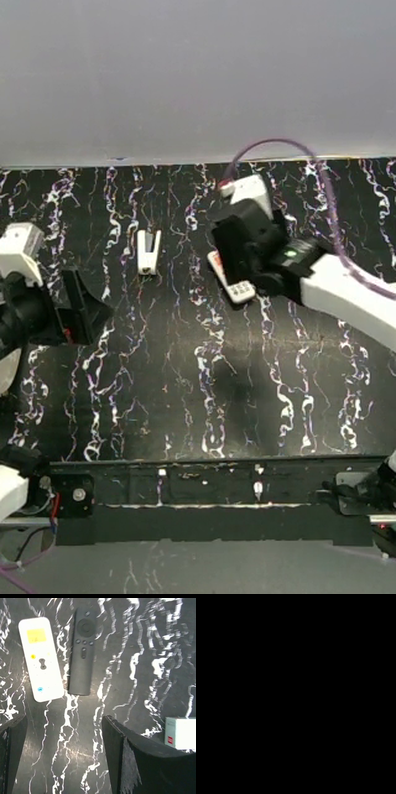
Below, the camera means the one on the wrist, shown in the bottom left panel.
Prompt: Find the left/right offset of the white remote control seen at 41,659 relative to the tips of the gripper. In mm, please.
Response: left by 41

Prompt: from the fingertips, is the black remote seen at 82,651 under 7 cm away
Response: No

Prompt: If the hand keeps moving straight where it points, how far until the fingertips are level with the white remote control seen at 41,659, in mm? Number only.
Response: 144

